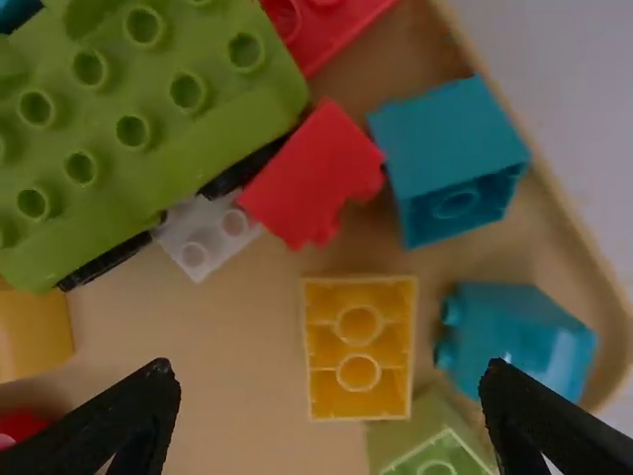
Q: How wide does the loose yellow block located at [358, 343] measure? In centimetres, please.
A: Somewhere near 3.1 cm.
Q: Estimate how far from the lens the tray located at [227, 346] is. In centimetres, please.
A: It's 13.9 cm away.
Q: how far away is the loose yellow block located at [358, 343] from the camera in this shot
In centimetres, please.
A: 11.4 cm or so.
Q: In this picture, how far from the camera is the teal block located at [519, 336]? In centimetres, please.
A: Approximately 10.9 cm.
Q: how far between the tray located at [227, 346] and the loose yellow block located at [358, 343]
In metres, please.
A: 0.052 m
